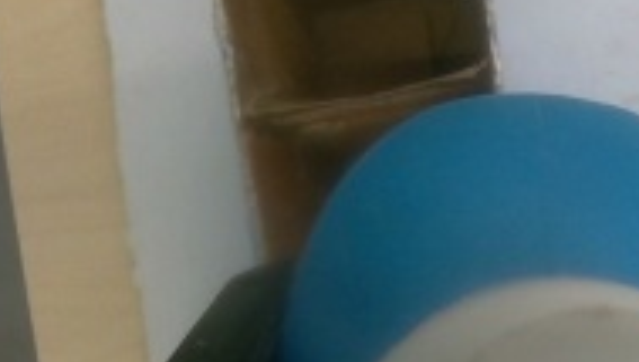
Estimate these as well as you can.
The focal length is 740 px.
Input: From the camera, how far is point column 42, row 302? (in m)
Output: The picture puts point column 42, row 302 at a depth of 0.517 m.
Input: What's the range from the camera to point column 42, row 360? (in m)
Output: The z-distance from the camera to point column 42, row 360 is 0.515 m.
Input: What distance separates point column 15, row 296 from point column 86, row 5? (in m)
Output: Taking depth into account, point column 15, row 296 and point column 86, row 5 are 0.832 m apart.
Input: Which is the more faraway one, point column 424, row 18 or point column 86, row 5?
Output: Between point column 86, row 5 and point column 424, row 18, the one that lies farther from the camera is point column 86, row 5.
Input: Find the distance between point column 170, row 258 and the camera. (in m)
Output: Point column 170, row 258 sits 0.488 m from the camera.
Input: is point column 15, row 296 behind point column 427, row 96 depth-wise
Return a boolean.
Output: true
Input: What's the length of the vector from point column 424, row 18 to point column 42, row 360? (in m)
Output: The straight-line distance between point column 424, row 18 and point column 42, row 360 is 0.337 m.
